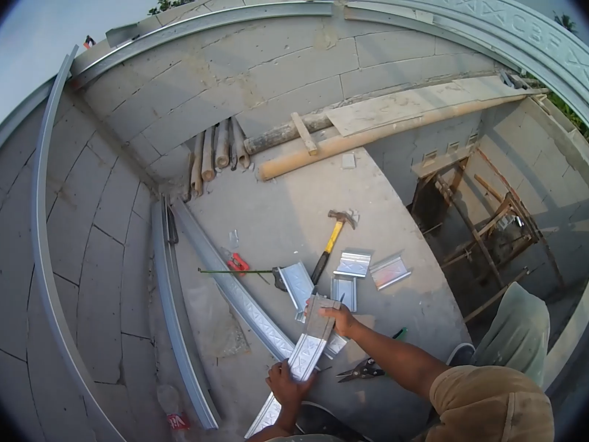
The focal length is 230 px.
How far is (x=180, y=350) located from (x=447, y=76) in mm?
2206

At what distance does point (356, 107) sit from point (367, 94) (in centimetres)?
26.4

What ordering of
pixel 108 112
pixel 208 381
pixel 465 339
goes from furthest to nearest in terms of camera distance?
pixel 108 112, pixel 208 381, pixel 465 339

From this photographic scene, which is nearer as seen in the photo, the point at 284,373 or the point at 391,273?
the point at 284,373

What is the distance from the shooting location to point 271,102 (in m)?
1.02

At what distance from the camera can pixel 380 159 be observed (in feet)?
5.23

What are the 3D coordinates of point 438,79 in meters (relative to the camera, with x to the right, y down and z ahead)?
(1.002, -0.973, 1.096)

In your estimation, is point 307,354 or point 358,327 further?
point 307,354

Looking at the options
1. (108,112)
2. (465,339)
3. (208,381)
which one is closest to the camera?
(465,339)

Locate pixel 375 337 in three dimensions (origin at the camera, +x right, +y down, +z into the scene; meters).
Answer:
(0.181, 0.262, 0.435)

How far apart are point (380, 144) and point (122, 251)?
1692mm

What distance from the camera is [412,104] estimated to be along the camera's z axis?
88.6 centimetres

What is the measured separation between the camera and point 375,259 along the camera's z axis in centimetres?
67.5

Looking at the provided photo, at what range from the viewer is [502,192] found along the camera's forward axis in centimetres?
149.4

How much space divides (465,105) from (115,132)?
1.82m

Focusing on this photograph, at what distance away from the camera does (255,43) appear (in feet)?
2.49

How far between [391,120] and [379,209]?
1.413 ft

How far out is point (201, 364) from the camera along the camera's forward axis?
65.6 centimetres

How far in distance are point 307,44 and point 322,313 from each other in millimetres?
1095

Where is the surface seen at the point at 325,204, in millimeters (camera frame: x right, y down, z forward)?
(111, -60, 818)

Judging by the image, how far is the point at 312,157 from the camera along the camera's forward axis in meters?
0.91

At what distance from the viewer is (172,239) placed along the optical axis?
0.95 m

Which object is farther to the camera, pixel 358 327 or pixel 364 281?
pixel 364 281
